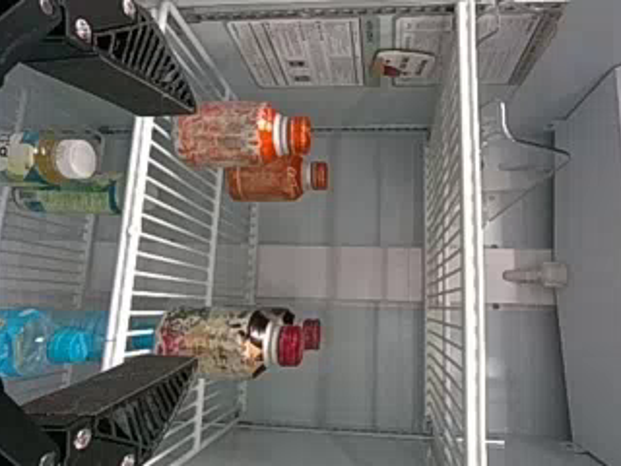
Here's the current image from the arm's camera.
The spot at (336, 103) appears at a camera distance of 60 cm.
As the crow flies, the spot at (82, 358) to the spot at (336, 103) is 44 cm.
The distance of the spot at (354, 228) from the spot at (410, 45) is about 31 cm.
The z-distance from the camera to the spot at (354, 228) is 69 cm.
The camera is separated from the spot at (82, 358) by 43 cm.
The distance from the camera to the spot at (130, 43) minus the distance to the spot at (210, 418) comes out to -50 cm.
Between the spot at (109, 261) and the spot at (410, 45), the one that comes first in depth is the spot at (410, 45).
